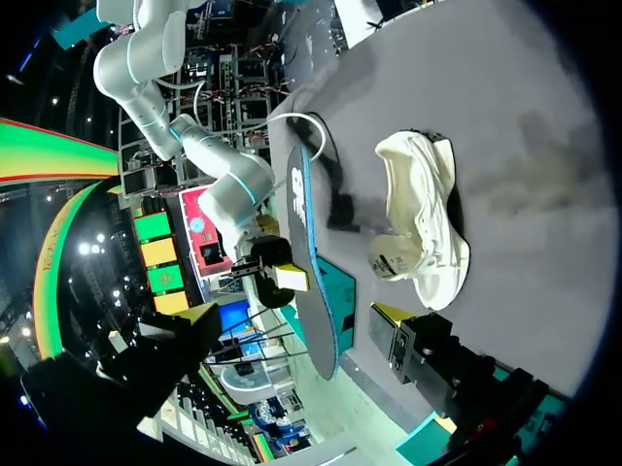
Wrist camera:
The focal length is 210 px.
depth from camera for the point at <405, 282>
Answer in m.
That's 0.39m.
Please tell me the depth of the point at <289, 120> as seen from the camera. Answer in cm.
Looks like 72cm.
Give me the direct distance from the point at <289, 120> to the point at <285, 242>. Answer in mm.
600mm
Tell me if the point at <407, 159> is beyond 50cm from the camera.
No.
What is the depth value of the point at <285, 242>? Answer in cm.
The point at <285, 242> sits about 32cm away.
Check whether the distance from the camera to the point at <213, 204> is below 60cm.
Yes.
